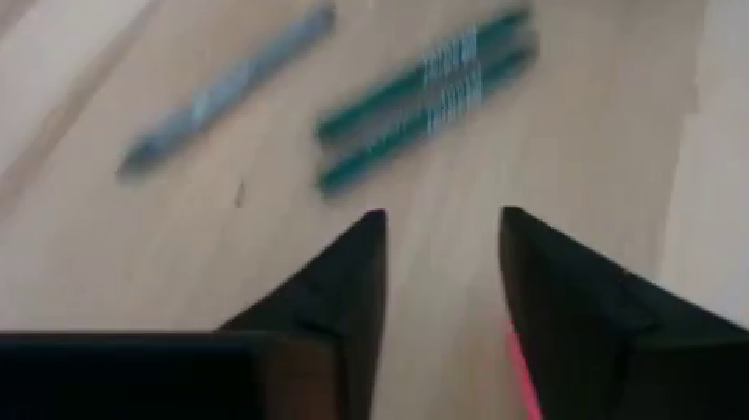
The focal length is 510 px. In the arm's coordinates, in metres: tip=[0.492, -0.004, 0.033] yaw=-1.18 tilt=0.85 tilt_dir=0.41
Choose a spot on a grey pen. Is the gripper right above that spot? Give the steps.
Grey pen: at (228, 86)
Going straight down, the gripper lands at: (435, 271)
Error right in the picture ≈ -0.067 m
Error up in the picture ≈ 0.061 m
Picture right, in the arm's axes = (cos(yaw), sin(yaw)) = (cos(-1.18), sin(-1.18)) = (0.381, -0.925)
Picture up, in the arm's axes = (-sin(yaw), cos(yaw)) = (0.925, 0.381)
Move = error right * picture right + error up * picture up = -0.067 * (0.381, -0.925) + 0.061 * (0.925, 0.381) = (0.031, 0.085) m
Target = tip + move = (0.492, -0.004) + (0.031, 0.085) = (0.523, 0.081) m
Distance to move = sqrt(0.031^2 + 0.085^2) = 0.090 m
Lined up (within 0.02 m)? 0.090 >= 0.02, so no
